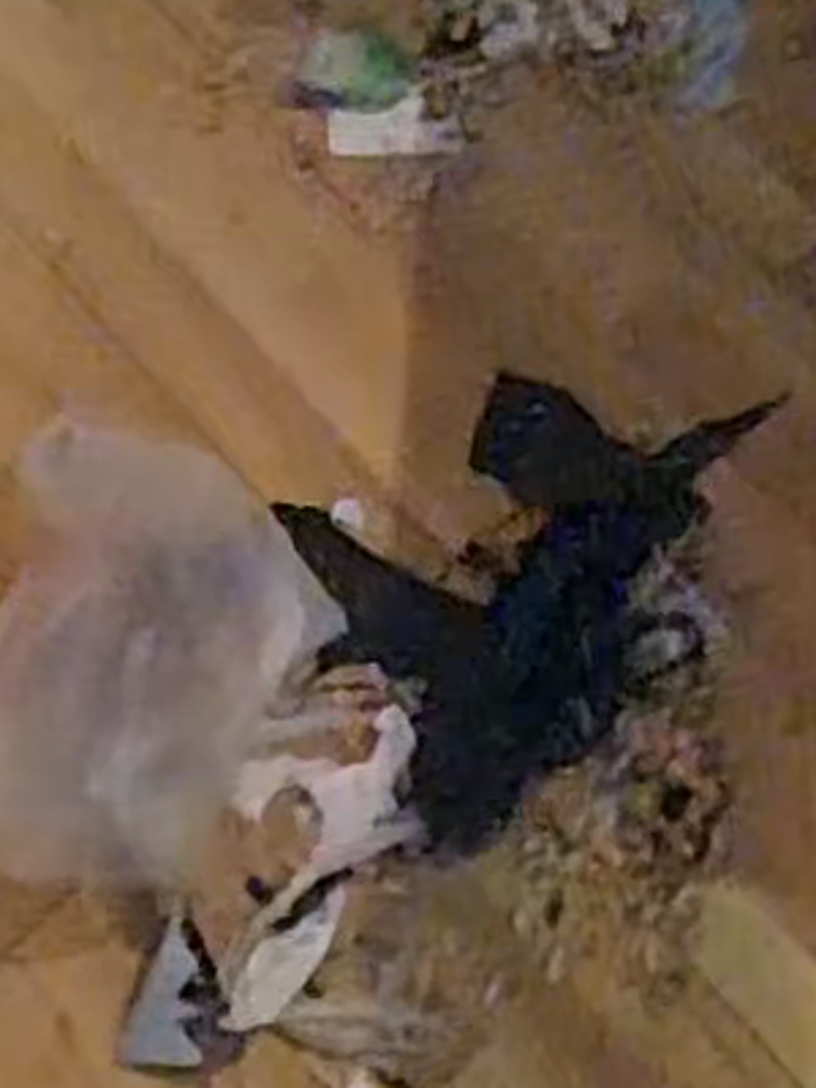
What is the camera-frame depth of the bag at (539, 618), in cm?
128.7
